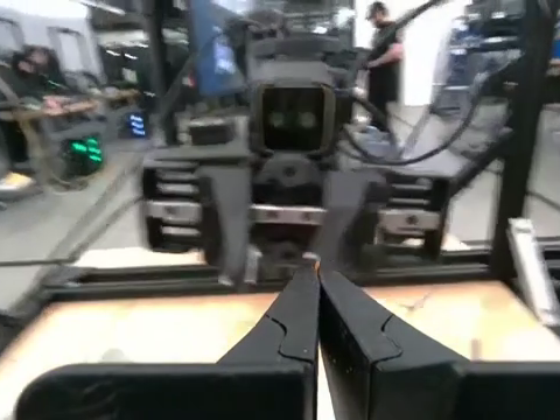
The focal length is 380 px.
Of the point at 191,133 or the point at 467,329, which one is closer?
the point at 467,329

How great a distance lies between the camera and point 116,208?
3464 mm

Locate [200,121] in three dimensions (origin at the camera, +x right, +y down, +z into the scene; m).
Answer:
(-0.215, -0.237, 1.016)

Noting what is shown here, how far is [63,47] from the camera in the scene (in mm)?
4865

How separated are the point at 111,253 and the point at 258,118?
61.5 centimetres

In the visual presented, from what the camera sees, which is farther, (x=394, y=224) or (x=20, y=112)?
(x=20, y=112)

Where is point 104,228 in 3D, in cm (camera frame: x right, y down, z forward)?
(-143.2, 14.8, 306.0)

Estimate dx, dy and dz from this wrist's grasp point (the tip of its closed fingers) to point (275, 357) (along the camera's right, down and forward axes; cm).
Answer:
(-1.0, 0.3, -5.0)

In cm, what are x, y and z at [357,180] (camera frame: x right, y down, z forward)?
(4.4, -1.7, 21.5)

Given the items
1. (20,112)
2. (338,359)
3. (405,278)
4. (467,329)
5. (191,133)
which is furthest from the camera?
(20,112)

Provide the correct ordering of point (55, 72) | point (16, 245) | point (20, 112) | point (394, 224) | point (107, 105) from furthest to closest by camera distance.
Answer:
point (107, 105) > point (55, 72) > point (20, 112) > point (16, 245) > point (394, 224)

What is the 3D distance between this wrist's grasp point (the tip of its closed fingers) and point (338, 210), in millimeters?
102

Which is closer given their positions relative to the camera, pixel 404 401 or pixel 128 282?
pixel 404 401

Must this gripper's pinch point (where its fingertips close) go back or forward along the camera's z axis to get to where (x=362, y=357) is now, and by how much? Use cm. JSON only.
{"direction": "back", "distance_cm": 4.5}

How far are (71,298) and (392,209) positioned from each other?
57.7cm

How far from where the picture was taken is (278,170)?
0.236 meters

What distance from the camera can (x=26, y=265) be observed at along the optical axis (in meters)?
2.573

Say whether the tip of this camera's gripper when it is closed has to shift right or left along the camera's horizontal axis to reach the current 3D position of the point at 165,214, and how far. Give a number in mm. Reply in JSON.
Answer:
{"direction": "left", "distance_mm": 81}

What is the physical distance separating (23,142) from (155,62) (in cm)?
397.9

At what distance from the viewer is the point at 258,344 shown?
63 millimetres

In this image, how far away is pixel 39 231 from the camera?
3.058 m

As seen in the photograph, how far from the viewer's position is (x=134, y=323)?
54.9cm

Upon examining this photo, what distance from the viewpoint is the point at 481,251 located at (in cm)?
64.5

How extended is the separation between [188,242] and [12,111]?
180.36 inches

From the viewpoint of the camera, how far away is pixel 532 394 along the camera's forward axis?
1.40 inches

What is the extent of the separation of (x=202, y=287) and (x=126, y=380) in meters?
0.592

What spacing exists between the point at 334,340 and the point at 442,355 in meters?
0.027
